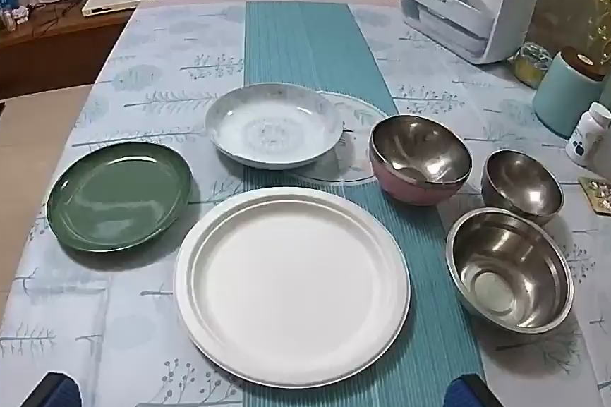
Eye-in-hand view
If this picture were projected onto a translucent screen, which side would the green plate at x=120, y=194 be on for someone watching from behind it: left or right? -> right
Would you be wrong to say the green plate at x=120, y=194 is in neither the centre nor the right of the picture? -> no
